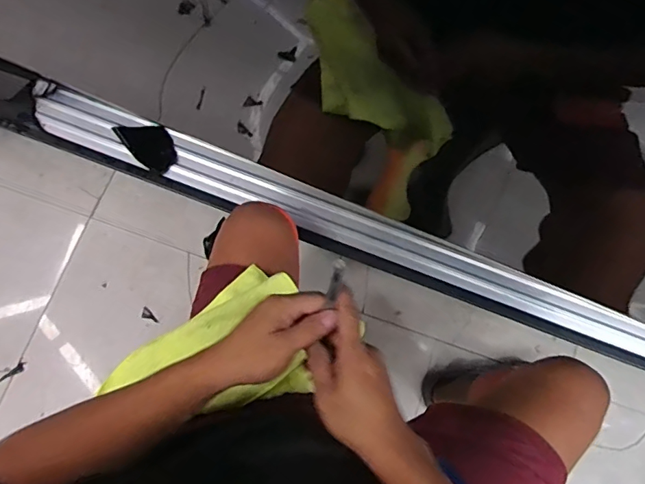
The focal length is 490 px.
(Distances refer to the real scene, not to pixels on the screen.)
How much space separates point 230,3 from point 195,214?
1.764 ft

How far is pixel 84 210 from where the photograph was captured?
1.229 m

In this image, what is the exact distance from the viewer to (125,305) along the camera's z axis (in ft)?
3.861

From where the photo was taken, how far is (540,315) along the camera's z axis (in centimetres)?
82.1

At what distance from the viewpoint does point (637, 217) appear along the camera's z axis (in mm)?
664

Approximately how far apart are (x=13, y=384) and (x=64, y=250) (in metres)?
0.326

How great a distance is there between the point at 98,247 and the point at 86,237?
3.8 centimetres

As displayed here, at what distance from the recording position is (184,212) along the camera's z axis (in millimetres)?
1201

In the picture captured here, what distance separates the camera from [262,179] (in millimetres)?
912

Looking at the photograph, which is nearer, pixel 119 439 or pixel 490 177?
pixel 119 439

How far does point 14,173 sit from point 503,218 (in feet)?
3.984

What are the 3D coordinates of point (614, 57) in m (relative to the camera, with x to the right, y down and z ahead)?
(0.371, -0.234, 0.610)

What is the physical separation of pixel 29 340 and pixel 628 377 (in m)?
1.403

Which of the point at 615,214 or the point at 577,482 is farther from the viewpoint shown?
the point at 577,482

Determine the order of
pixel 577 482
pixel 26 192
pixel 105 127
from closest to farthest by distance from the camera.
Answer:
pixel 105 127 < pixel 577 482 < pixel 26 192

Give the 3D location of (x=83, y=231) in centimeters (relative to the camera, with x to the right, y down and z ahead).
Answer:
(-58.8, -2.6, 121.4)

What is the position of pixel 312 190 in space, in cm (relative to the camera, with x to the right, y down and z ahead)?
(-1.8, -9.4, 89.6)

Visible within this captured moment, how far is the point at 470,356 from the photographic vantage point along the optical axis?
111.1cm

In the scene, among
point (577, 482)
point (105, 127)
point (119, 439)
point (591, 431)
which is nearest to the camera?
point (119, 439)

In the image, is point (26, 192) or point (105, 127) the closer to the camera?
point (105, 127)

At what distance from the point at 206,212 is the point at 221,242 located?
49.7 cm

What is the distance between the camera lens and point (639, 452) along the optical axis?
1073 millimetres

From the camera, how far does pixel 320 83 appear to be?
699 millimetres
